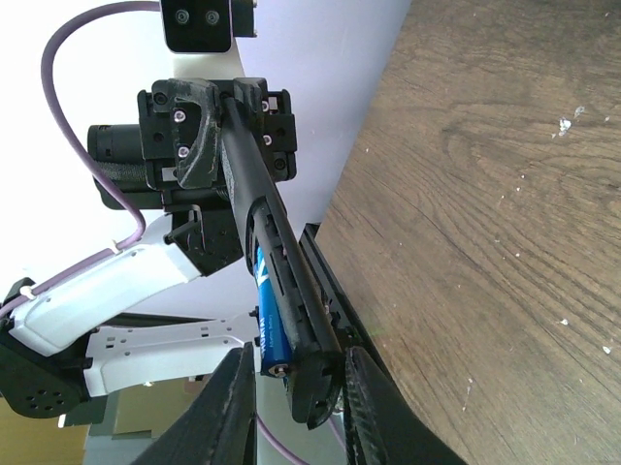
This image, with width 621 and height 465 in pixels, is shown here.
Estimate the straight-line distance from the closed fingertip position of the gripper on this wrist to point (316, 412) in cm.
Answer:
1.8

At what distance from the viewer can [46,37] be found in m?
0.518

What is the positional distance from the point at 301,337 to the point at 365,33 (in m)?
0.654

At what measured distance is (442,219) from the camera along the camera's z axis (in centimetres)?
43.2

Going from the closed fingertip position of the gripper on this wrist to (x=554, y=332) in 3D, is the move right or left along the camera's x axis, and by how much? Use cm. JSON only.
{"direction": "right", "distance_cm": 19.4}

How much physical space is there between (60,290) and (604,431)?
45.7 cm

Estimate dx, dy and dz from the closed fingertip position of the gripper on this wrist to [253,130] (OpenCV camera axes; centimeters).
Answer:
(-2.7, -8.2, 8.0)

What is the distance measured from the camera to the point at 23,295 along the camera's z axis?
0.365m

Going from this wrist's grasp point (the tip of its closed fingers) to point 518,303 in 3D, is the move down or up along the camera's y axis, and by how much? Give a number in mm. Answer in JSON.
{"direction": "down", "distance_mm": 28}

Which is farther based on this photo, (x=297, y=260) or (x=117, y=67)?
(x=117, y=67)

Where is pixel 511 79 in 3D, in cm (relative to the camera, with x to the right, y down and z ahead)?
(20.4, -15.3, 37.6)

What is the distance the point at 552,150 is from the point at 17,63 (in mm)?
673

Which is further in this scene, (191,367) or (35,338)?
(191,367)

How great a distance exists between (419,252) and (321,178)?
0.343 metres

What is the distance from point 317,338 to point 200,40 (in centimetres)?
21.5

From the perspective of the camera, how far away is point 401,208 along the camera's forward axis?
50.5cm

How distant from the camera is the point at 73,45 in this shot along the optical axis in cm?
53.1

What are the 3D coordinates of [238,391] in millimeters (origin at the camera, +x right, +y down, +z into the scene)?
(-13, 29, 69)

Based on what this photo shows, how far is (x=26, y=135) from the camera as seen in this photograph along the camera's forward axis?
1.891 ft

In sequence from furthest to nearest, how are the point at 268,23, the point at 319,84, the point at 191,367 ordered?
the point at 319,84
the point at 268,23
the point at 191,367

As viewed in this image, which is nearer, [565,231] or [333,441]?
[565,231]

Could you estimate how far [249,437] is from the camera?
3.27 inches

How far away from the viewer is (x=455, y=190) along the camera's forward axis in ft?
1.384

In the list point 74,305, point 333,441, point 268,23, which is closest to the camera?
point 74,305

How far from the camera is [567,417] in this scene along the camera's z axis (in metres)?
0.280

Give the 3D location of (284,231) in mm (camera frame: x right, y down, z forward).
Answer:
(-7, 0, 118)

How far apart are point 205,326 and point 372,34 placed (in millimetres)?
537
